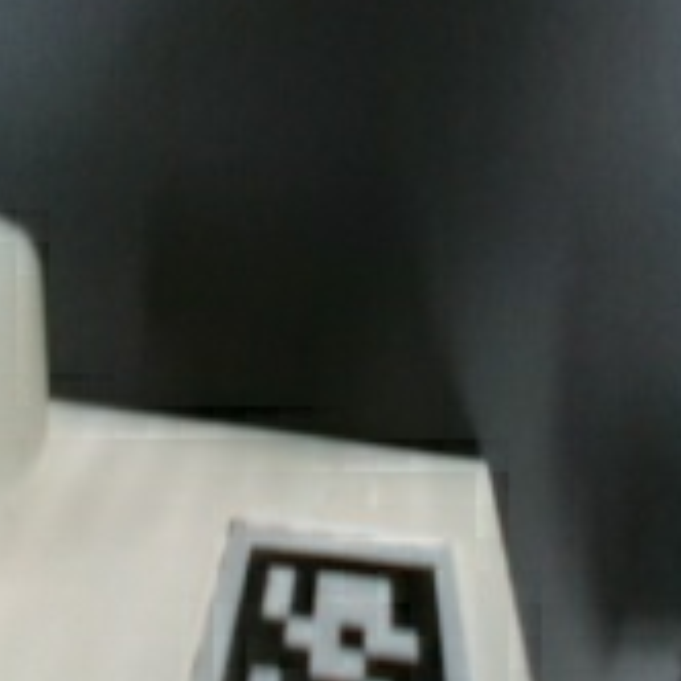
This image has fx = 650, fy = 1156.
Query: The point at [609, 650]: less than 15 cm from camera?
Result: Yes
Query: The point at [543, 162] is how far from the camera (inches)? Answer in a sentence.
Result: Looking through the camera, the point at [543, 162] is about 3.0 in away.
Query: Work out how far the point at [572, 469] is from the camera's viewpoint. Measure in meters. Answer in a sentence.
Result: From the viewpoint of this photo, the point at [572, 469] is 0.084 m away.
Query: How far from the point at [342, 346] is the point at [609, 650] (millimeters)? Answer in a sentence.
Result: The straight-line distance between the point at [609, 650] and the point at [342, 346] is 45 mm.
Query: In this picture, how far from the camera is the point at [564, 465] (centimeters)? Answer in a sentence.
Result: The z-distance from the camera to the point at [564, 465] is 8.4 cm.
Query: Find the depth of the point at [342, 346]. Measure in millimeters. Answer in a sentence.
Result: The camera sees the point at [342, 346] at a depth of 83 mm.
